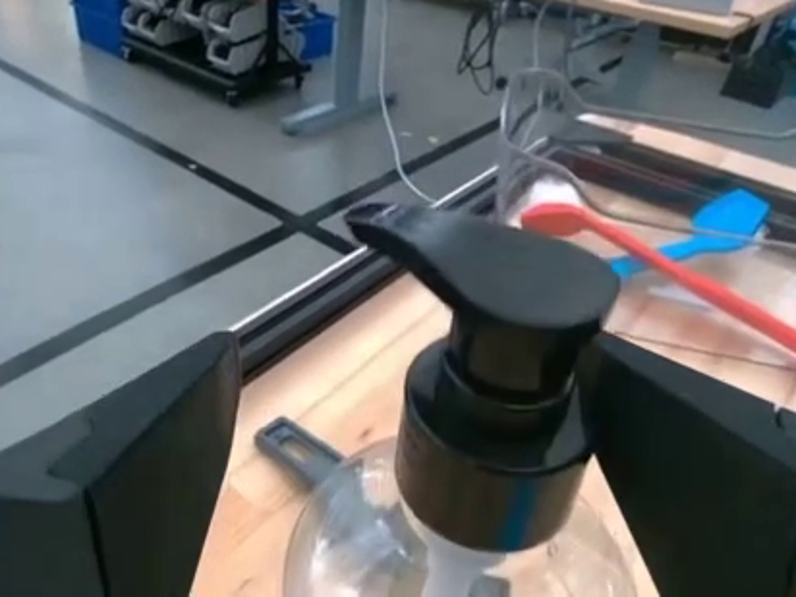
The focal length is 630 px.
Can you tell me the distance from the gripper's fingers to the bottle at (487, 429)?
1.9 cm
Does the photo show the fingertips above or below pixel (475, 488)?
above
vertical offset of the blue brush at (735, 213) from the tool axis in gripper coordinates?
6.5 cm down
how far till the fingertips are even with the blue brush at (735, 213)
31.9 cm
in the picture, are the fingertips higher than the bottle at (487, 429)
yes
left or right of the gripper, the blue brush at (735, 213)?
right
